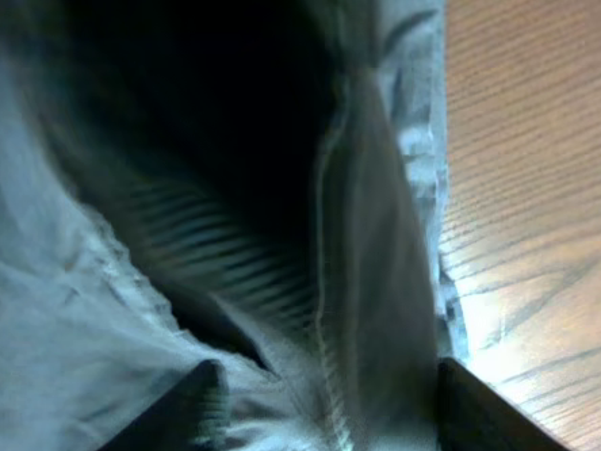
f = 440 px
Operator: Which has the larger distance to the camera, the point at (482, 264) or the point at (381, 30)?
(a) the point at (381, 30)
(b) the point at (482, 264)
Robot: b
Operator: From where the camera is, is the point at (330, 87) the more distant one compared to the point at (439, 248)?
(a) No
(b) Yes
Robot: a
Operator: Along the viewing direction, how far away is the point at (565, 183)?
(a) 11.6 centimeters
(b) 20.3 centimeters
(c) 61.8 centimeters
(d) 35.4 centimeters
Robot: b
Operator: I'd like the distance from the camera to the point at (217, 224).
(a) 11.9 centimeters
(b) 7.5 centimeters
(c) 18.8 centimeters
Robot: c
